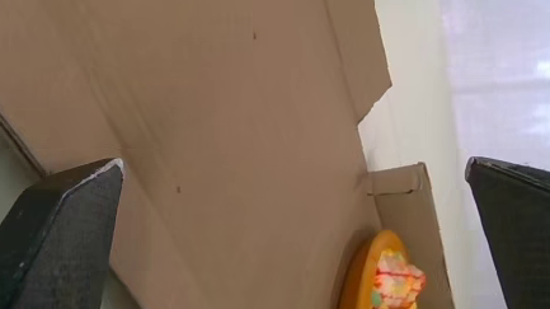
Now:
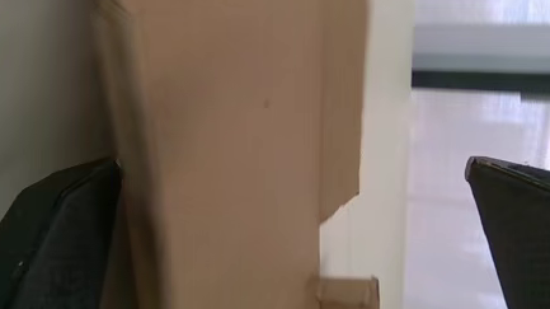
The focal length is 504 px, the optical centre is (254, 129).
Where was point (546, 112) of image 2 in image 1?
out of view
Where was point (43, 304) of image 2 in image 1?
on the gripper
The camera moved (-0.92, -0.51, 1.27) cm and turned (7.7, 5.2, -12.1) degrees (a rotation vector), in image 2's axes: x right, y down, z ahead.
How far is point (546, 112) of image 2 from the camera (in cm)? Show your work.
Same point in image 1: out of view, so can't triangulate
Depth ≈ 85.6 cm
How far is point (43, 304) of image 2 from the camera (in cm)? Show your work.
Same point in image 1: it moves with the camera, so can't triangulate
Depth ≈ 6.5 cm
